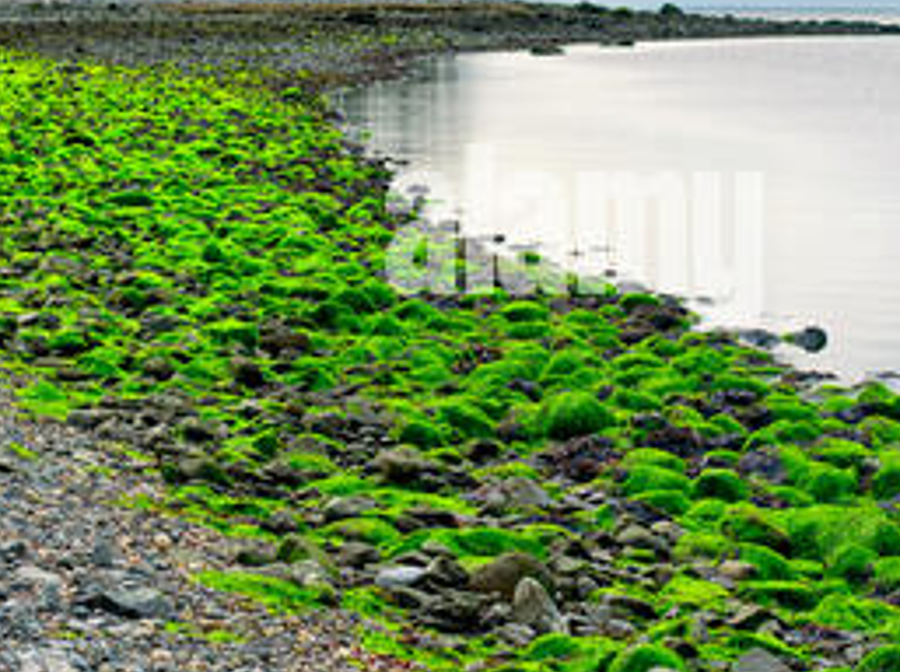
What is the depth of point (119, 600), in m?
5.914
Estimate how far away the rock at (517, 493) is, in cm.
871.5
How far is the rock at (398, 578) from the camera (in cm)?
718.0
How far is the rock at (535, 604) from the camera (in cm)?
687.1
